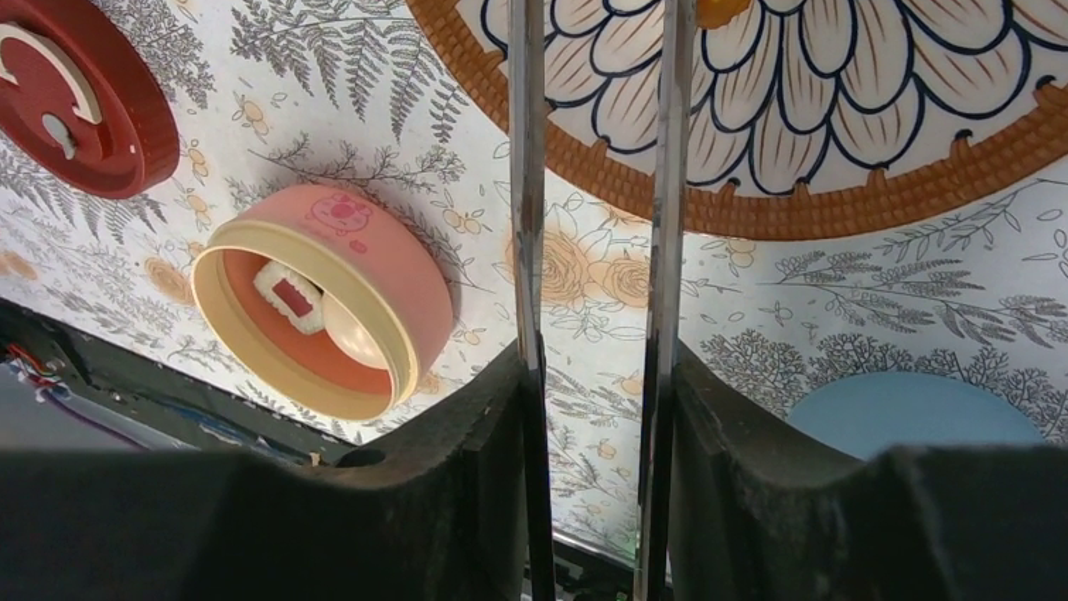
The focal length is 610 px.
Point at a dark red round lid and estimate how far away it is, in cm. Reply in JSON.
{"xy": [85, 119], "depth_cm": 29.7}
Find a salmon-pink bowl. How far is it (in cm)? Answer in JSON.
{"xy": [314, 229], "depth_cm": 25.5}
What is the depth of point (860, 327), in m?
0.237
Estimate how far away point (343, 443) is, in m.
0.460
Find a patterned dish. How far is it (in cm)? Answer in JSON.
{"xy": [914, 71], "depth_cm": 16.3}
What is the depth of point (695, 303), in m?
0.258
